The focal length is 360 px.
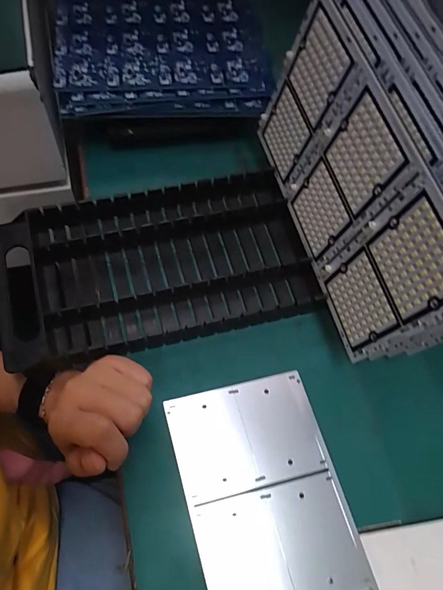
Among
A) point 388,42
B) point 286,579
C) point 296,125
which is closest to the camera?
point 286,579

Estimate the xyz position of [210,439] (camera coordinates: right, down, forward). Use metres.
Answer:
(-0.009, 0.117, 0.270)

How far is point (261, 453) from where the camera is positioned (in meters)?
0.271

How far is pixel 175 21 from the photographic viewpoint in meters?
0.413

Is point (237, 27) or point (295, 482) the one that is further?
point (237, 27)

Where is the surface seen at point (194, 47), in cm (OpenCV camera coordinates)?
(-3.3, -23.6, 40.0)

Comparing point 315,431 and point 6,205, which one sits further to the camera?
point 6,205

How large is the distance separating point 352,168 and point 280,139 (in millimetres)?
101

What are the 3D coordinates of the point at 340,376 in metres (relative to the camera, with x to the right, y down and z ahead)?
(0.096, 0.073, 0.309)

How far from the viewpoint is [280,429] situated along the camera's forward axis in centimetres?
28.3

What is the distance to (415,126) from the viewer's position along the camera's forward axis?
0.861ft

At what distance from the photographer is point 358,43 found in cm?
28.3

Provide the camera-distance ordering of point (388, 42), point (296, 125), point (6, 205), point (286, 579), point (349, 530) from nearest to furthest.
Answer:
point (286, 579) → point (349, 530) → point (388, 42) → point (296, 125) → point (6, 205)

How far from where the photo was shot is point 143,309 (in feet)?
1.024

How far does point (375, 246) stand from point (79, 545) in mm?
449

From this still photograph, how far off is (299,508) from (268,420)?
0.221 ft

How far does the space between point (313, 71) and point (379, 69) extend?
2.08 inches

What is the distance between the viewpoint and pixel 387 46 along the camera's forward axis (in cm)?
28.4

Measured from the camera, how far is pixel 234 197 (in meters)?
0.381

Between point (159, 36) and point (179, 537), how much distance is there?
0.476 m

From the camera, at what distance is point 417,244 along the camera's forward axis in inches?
9.43

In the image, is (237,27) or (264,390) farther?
(237,27)

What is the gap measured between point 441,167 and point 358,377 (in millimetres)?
157
